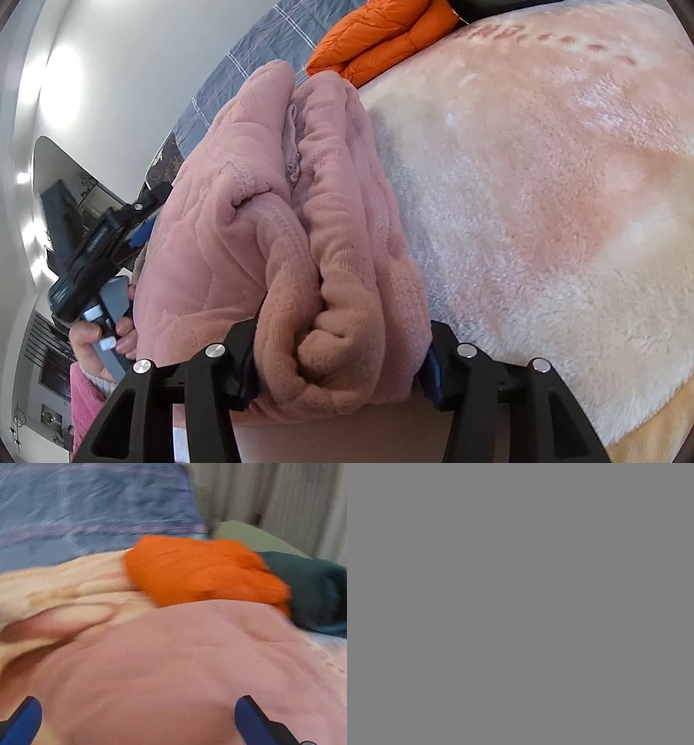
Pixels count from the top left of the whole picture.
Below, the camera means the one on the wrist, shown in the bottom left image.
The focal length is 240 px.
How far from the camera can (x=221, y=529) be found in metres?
1.27

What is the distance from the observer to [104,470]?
935 millimetres

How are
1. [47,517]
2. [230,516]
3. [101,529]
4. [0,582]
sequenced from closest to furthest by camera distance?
1. [0,582]
2. [47,517]
3. [101,529]
4. [230,516]

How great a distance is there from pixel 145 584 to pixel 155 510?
754mm

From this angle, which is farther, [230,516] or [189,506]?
[230,516]

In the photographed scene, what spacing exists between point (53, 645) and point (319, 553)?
3.888 ft

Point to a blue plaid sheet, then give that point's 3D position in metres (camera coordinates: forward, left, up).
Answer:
[40,504], at (0.782, 0.507, 0.415)

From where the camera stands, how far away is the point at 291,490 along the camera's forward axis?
3.372 feet

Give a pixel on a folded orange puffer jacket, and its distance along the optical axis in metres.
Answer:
(199, 570), 0.364 metres

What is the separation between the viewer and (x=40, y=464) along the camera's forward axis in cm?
77.6

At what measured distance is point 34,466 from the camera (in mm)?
762

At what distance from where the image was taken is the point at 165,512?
1084mm

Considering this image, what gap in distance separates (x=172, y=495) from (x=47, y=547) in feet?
2.20

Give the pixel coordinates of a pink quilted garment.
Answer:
(175, 694)

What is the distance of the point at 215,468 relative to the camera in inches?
56.03

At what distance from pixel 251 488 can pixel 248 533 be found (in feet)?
1.20

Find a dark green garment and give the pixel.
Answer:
(319, 593)

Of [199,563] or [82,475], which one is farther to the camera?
[82,475]

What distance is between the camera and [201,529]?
46.01 inches

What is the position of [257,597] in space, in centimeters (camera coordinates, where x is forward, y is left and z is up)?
(36.4, -13.3, 1.2)

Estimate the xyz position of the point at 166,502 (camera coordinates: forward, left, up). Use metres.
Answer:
(1.092, 0.021, 0.496)
